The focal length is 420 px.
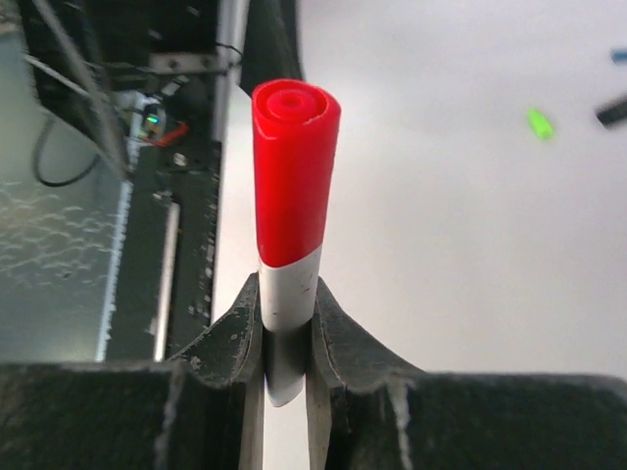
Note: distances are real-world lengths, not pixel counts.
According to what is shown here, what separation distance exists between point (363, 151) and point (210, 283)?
0.781ft

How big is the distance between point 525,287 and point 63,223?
1.800 ft

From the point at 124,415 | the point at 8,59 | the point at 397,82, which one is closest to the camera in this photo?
the point at 124,415

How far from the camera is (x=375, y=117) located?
52.4 centimetres

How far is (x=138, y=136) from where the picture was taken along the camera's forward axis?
0.560 m

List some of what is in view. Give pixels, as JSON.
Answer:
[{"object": "red-capped pen", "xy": [295, 176]}]

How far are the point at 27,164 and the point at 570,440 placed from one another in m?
0.700

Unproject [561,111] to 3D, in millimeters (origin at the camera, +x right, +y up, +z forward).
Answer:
(281, 141, 490)

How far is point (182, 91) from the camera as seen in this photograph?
0.544 metres

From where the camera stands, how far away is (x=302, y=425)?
1.341 ft

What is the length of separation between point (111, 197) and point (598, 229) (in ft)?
1.835

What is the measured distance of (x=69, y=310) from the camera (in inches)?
19.06

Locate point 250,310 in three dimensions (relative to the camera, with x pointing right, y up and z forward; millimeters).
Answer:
(-16, -19, 104)

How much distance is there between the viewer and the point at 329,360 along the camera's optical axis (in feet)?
0.255

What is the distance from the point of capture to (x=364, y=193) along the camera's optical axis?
1.603 feet

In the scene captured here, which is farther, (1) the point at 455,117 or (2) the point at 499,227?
(1) the point at 455,117

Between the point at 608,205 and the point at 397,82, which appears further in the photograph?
the point at 397,82

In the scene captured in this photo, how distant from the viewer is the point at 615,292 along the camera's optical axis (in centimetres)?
41.3
